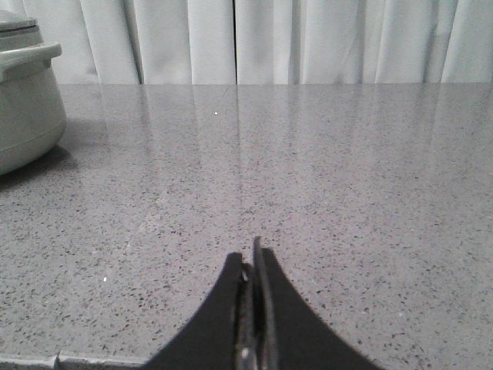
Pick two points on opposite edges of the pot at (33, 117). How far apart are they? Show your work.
Physical size ~ 14.2 cm
Edge pixels: (33, 18), (33, 159)
Size in the image = 159 - 18 = 141 px
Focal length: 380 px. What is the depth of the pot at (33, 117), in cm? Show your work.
Depth = focal length * physical size / size in the image = 380 * 14.2 / 141 = 38.3 cm
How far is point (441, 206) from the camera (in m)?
0.32
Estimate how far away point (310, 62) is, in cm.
72.6
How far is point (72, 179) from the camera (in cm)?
38.1
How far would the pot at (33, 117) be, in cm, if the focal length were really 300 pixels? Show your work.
Depth = focal length * physical size / size in the image = 300 * 14.2 / 141 = 30.2 cm
